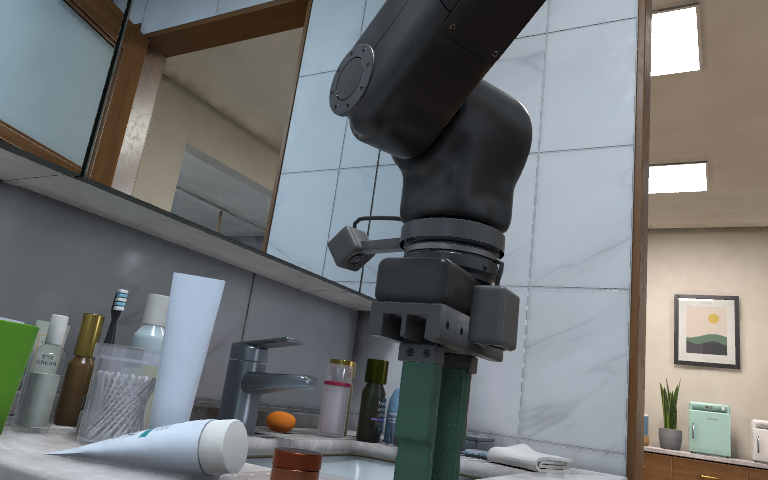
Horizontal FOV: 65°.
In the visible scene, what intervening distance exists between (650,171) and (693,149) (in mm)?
350

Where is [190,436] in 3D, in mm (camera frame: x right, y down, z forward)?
(-145, 147, 451)

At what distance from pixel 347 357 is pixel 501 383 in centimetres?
35.8

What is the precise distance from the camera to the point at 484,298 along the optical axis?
0.366m

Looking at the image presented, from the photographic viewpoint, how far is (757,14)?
2.278 metres

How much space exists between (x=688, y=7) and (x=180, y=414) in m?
2.412

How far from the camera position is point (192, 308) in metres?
0.577

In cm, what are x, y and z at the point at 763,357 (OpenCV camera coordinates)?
(263.3, 81.5, 418.8)

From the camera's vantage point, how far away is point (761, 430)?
3.780 meters

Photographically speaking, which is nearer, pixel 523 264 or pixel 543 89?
pixel 523 264

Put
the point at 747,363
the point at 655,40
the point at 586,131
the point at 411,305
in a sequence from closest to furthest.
the point at 411,305 → the point at 586,131 → the point at 655,40 → the point at 747,363

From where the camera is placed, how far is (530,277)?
1251 mm

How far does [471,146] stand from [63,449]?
0.420m

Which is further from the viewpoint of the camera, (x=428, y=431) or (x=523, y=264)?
(x=523, y=264)

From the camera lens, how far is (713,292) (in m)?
4.449

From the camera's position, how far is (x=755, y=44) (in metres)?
2.448

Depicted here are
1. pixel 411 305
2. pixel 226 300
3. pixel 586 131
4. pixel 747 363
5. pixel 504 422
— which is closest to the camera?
pixel 411 305

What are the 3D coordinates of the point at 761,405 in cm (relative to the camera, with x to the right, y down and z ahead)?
(257.4, 112.8, 411.5)

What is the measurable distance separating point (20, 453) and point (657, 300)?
479.1cm

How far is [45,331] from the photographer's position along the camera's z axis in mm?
670

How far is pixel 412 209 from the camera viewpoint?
1.307 ft

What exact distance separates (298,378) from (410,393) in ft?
1.655

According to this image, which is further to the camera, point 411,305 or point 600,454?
point 600,454
